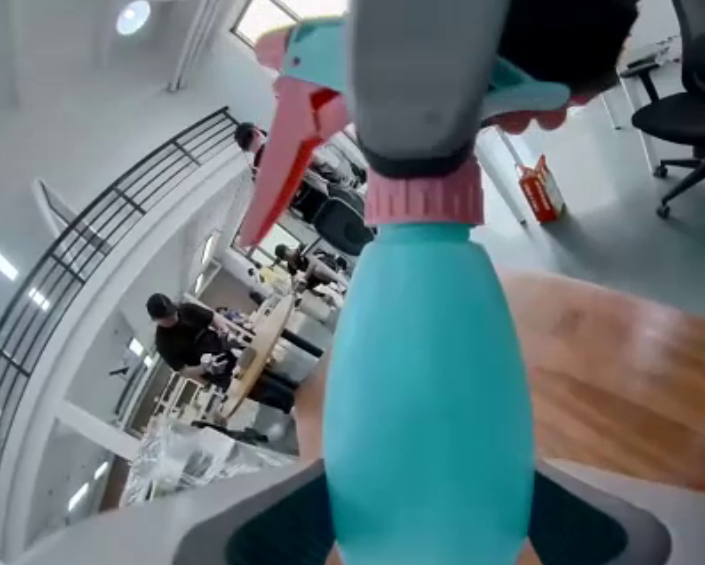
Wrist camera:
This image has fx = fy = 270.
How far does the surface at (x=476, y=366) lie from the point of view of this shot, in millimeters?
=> 70
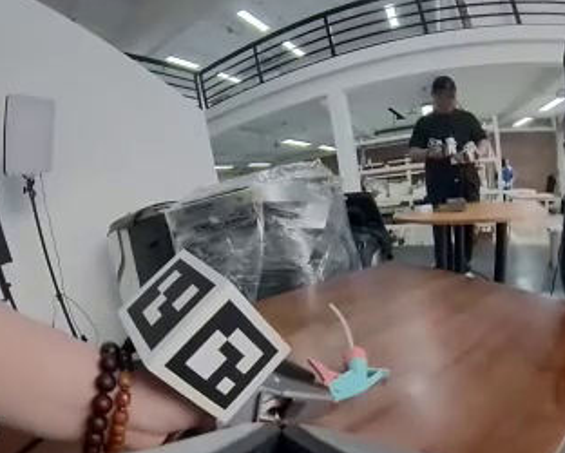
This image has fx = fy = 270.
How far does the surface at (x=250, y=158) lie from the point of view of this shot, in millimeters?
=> 5245
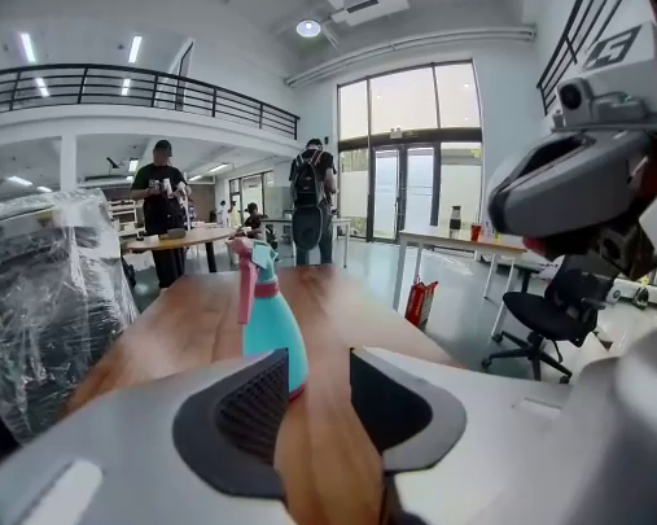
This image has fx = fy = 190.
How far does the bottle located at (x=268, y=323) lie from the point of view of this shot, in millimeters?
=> 194
